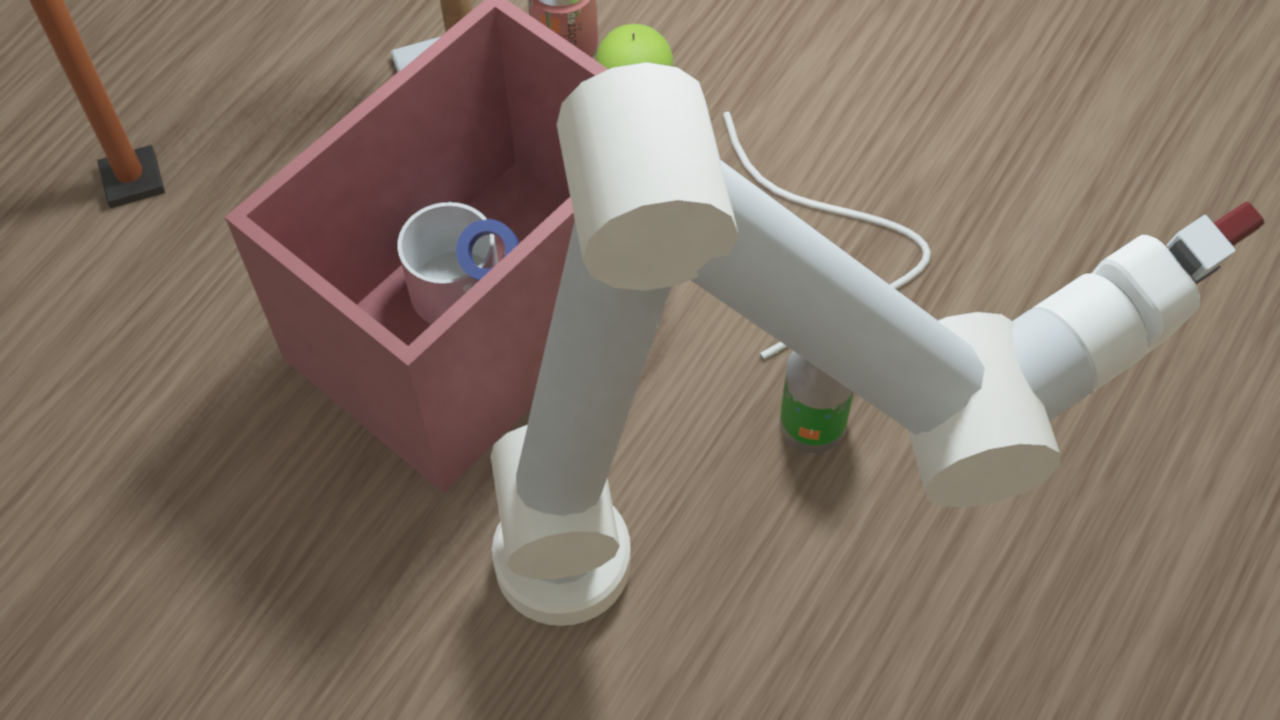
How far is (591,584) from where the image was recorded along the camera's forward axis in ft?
4.272

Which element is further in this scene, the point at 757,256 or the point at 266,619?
the point at 266,619

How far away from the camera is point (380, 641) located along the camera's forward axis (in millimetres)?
1318

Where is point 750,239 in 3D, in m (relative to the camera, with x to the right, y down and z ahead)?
(0.061, -0.066, 0.900)

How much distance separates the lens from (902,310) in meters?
0.957

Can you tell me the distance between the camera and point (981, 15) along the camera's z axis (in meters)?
1.632

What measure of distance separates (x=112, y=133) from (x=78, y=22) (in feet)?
0.793

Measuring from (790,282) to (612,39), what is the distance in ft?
2.249

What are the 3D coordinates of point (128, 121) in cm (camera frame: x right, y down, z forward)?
(-49.4, -23.0, 158.1)

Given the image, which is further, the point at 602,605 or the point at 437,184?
the point at 437,184

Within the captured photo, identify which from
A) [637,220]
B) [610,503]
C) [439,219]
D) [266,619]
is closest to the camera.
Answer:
[637,220]

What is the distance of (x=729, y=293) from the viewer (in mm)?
919

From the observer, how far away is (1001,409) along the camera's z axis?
97.6 cm

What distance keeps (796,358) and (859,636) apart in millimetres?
229

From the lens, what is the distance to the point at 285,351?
1.424m

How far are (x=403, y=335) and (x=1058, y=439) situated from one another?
0.578 metres

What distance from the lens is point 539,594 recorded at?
4.260 feet
